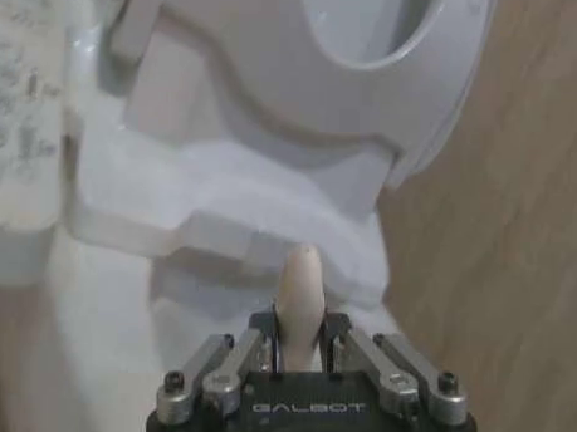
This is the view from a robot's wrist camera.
Distance of pixel (236, 401) from the lens? Roughly is fine. Write numbers in words.
=> thirteen centimetres
Find the real distance, not the image one, between pixel (236, 401) and pixel (269, 166). Roughly is fine. Write numbers in words.
=> thirty-four centimetres
Which is closest to the camera between pixel (549, 349) and pixel (467, 3)?
=> pixel (467, 3)
closer one? pixel (165, 136) / pixel (423, 155)
=> pixel (165, 136)
What distance is there between pixel (490, 353) and pixel (165, 136)? Roughly is fine. Write numbers in words.
=> sixty-two centimetres
Taking pixel (269, 166) as the reference, how far behind it is pixel (490, 353) in depth? Roughly is fine. Write numbers in words.
=> twenty-six centimetres
